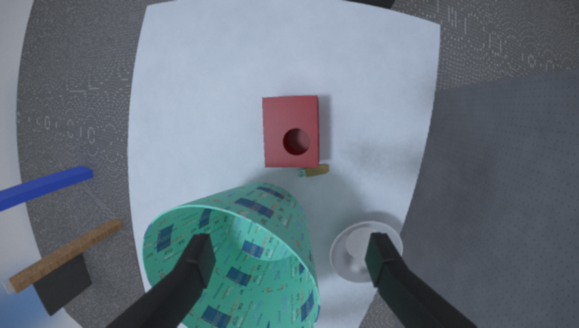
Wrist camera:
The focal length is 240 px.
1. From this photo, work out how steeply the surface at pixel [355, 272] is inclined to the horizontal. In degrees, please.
59 deg
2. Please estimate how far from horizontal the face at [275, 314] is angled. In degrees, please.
81 deg
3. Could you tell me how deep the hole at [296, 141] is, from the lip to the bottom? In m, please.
0.05 meters
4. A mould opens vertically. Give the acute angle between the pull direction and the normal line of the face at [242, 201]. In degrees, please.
81 deg
